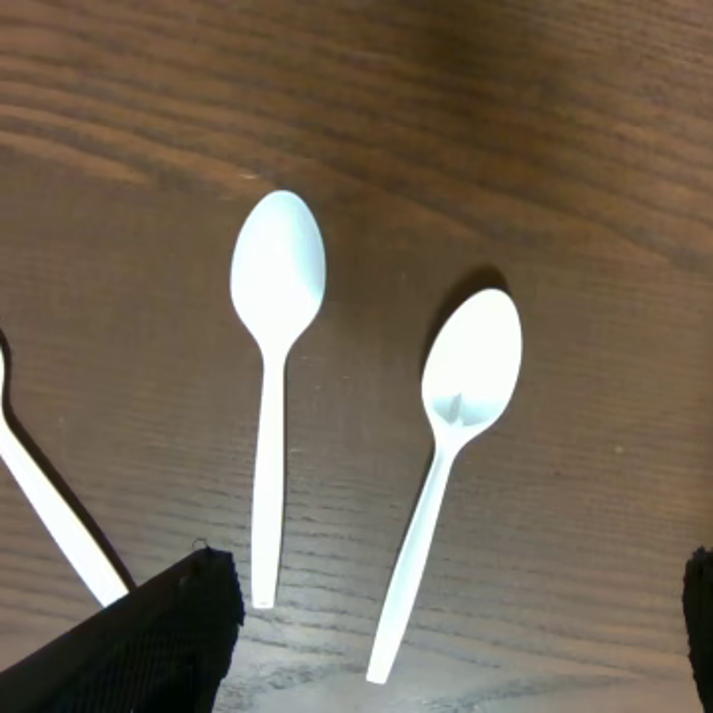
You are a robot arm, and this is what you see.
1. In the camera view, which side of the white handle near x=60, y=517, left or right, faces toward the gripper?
right
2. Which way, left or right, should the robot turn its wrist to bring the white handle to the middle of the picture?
left
